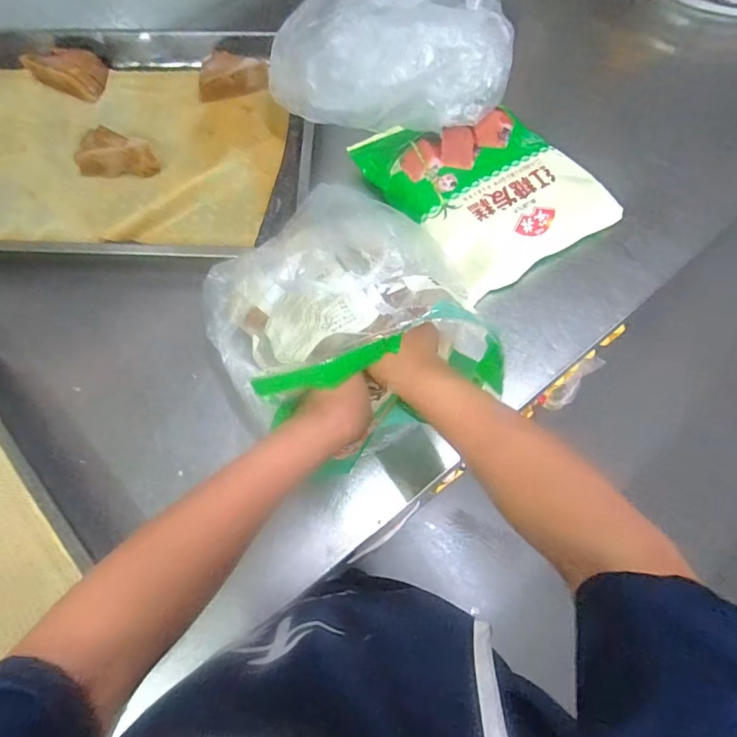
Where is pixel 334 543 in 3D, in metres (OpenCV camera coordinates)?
(-0.036, 0.188, 0.526)

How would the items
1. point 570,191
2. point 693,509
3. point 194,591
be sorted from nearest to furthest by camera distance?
point 194,591 → point 570,191 → point 693,509

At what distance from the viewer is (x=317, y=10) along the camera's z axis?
23.80 inches

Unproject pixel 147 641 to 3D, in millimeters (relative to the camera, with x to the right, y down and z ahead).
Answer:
(-129, 160, 287)

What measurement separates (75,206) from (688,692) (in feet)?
2.77

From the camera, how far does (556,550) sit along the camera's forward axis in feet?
1.04

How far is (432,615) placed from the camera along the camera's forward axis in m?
0.32

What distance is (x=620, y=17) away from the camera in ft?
2.98

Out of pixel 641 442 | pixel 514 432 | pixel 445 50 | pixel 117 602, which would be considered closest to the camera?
pixel 117 602

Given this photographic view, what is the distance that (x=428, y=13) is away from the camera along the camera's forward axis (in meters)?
0.57

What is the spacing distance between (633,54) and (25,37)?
3.528ft

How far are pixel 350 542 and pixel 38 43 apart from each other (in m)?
0.94

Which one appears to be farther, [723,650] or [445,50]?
[445,50]

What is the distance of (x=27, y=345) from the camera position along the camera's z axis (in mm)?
627

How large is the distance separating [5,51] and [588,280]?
1.00 metres

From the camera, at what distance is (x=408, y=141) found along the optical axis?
2.205 ft

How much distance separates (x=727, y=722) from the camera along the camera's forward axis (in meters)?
0.19

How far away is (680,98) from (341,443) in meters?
0.95

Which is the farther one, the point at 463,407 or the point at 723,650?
the point at 463,407

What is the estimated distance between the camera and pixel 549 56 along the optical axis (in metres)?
1.02

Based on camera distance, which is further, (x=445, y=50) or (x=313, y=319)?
(x=445, y=50)

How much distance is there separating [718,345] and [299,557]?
1.31 meters

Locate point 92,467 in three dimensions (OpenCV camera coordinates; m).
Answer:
(-0.317, 0.113, 0.563)
